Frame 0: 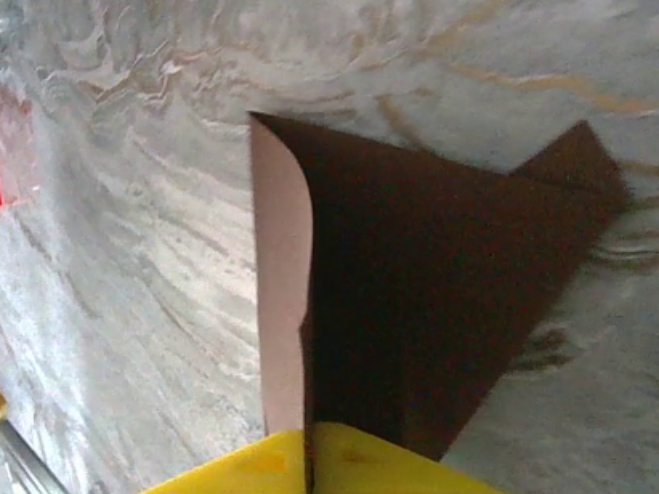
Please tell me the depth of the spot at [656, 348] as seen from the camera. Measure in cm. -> ~8.7 centimeters
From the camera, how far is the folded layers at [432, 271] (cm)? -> ~10.6 centimeters
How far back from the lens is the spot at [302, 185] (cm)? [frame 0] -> ~12.5 centimeters
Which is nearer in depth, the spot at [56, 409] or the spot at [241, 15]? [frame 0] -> The spot at [241, 15]
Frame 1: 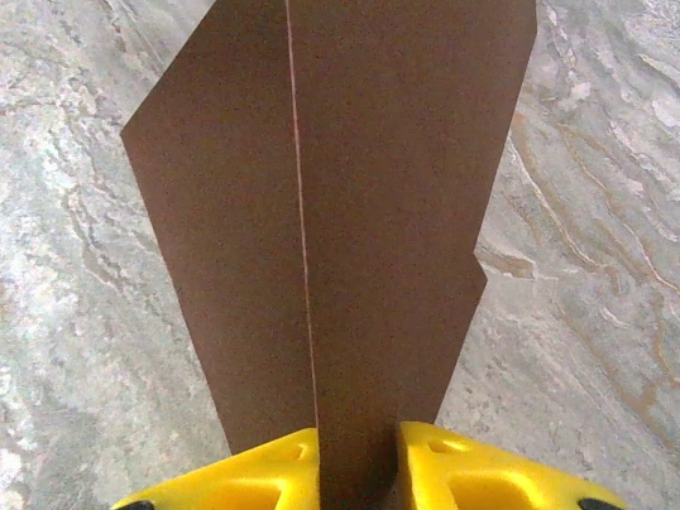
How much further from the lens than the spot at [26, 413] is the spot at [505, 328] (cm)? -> ~2.2 centimeters
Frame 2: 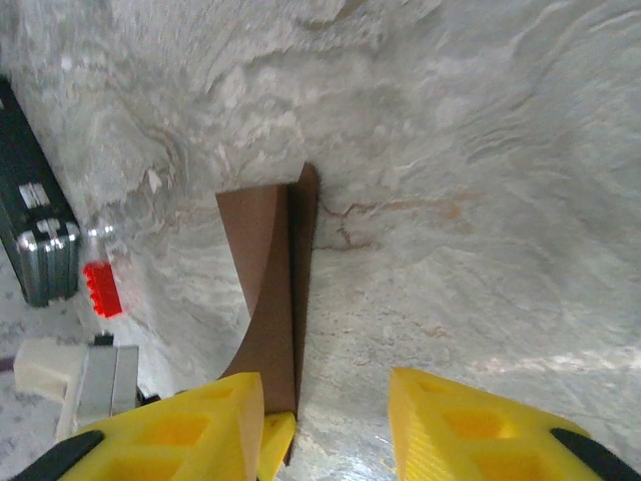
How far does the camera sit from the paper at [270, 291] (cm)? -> ~20.8 centimeters
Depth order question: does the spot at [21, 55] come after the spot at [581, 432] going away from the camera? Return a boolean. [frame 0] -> True
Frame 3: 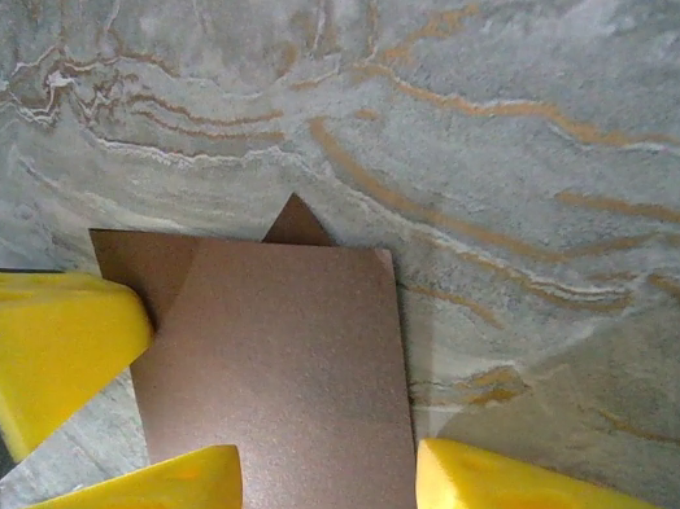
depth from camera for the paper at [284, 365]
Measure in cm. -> ~10.5 centimeters
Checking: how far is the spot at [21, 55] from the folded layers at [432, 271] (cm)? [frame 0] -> ~23.1 centimeters
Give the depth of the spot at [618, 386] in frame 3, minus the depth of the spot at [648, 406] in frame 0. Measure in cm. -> -2.3 centimeters
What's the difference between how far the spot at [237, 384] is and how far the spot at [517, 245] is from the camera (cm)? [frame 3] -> ~4.6 centimeters
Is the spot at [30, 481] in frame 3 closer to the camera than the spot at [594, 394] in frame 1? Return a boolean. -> False
